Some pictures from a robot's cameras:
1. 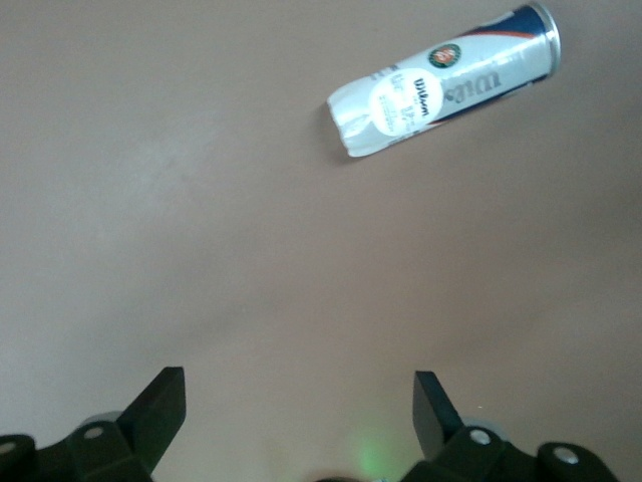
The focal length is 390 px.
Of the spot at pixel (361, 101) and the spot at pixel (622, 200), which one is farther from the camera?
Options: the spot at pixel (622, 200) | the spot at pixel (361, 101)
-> the spot at pixel (622, 200)
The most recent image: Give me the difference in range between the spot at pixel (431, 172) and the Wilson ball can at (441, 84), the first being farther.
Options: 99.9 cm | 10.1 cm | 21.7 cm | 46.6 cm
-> 10.1 cm
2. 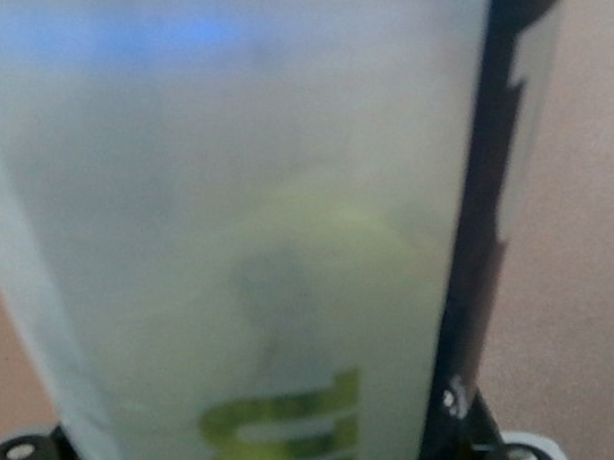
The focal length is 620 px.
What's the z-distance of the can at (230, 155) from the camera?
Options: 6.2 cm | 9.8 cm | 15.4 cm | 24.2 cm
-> 6.2 cm
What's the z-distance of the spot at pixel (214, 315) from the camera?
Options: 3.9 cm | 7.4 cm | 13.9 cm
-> 7.4 cm
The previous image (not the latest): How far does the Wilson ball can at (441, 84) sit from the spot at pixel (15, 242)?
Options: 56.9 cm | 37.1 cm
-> 56.9 cm
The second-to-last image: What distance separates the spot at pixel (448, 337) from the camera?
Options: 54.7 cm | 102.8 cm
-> 54.7 cm
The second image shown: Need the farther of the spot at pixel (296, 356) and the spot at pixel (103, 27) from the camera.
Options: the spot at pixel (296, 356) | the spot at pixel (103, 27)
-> the spot at pixel (296, 356)
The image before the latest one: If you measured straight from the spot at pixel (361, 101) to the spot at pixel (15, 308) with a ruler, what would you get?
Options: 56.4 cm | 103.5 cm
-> 56.4 cm
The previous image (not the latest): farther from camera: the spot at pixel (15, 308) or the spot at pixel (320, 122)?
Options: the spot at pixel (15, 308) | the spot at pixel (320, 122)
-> the spot at pixel (15, 308)
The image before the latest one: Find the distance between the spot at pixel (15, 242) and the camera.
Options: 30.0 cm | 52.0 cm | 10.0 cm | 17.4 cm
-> 52.0 cm
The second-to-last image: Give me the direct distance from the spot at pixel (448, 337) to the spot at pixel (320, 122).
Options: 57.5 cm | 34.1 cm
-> 34.1 cm
